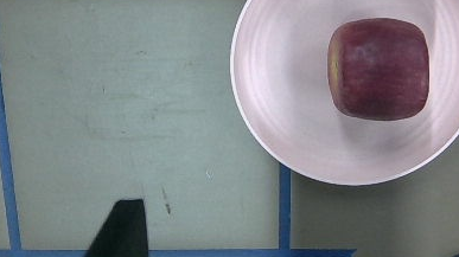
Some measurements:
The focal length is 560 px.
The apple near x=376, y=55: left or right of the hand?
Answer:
right
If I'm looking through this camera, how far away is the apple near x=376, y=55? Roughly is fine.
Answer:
38 cm
